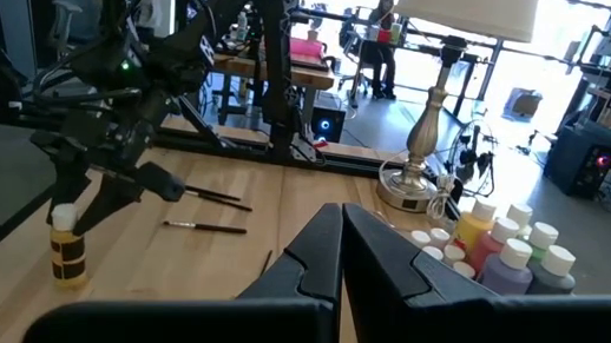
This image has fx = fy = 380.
Let me know whether the spot at pixel [18, 45] is farther from the camera than 1.3 meters.
A. Yes B. No
A
Let me know whether the spot at pixel [230, 172] is farther from the camera than 0.4 meters.
A. Yes B. No
A
Let me know whether the spot at pixel [235, 258] is farther from the camera than 1 meter.
A. No B. Yes
A
Let me know whether the spot at pixel [518, 195] is farther from the camera than 5 meters.
A. No B. Yes
A
Let me know whether the spot at pixel [28, 182] is farther from the camera than 1 meter.
A. No B. Yes
B
Let me know whether the spot at pixel [70, 173] is farther from the camera than 0.6 meters.
A. Yes B. No
B
